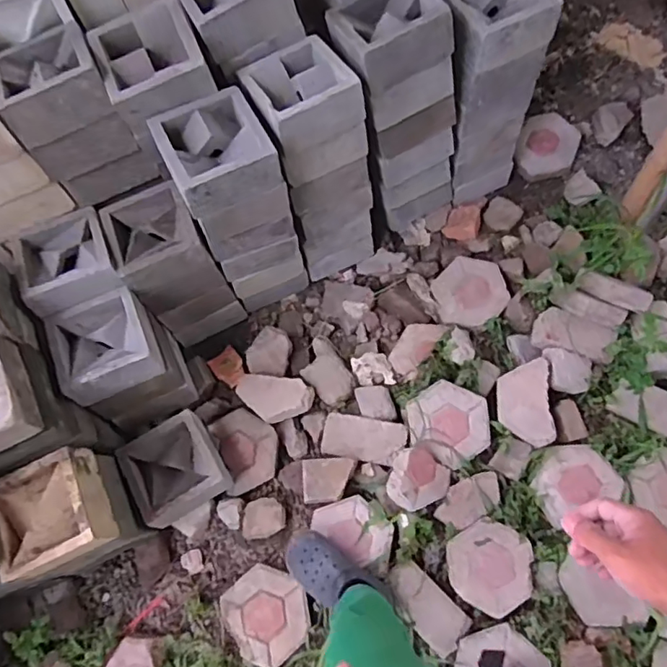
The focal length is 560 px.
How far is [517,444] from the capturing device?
1.417 m

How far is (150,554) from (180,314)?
62.8 cm

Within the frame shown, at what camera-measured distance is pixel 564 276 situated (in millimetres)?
1514

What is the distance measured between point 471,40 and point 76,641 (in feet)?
5.233

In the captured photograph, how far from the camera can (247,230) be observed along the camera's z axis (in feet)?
4.224

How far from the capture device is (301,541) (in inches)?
49.67

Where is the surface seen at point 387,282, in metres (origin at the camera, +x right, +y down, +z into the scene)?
(0.156, -0.147, 1.621)

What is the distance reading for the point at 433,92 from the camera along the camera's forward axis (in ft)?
4.053

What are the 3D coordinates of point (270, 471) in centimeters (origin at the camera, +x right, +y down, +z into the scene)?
(-15.8, 34.7, 139.9)

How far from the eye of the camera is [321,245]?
1.488 metres

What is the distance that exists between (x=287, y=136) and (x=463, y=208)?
67.7cm

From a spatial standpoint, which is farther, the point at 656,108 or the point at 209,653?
the point at 656,108

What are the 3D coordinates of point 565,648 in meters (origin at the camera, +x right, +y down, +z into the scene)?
(0.518, 0.704, 1.233)

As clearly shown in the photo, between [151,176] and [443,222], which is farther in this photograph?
[443,222]

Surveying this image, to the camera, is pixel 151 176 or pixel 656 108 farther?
pixel 656 108

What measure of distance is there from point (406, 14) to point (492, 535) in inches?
46.31

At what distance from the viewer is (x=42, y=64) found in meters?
1.129

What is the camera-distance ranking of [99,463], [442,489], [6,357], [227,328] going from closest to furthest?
[6,357] < [99,463] < [442,489] < [227,328]

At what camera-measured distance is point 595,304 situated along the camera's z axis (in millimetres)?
1462

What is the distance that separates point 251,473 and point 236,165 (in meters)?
0.750

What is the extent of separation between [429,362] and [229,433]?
1.829 feet

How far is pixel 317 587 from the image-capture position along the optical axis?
1245 millimetres

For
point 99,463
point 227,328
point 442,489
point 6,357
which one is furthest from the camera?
point 227,328
